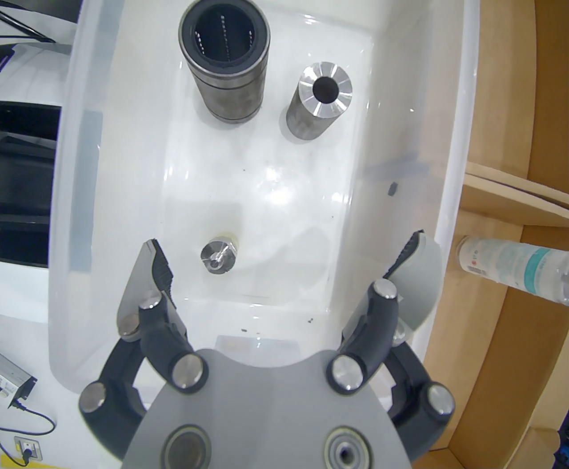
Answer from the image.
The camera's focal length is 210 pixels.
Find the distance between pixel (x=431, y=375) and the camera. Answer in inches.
Approximately 9.3 inches.

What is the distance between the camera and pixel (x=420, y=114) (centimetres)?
Approximately 13.3 centimetres.

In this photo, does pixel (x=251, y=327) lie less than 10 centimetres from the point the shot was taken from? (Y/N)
N.

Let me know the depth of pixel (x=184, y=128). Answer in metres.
Approximately 0.181 metres.

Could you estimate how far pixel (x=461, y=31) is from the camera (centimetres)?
Approximately 10.3 centimetres.

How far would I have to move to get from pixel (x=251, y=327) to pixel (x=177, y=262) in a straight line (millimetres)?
Approximately 96 millimetres.

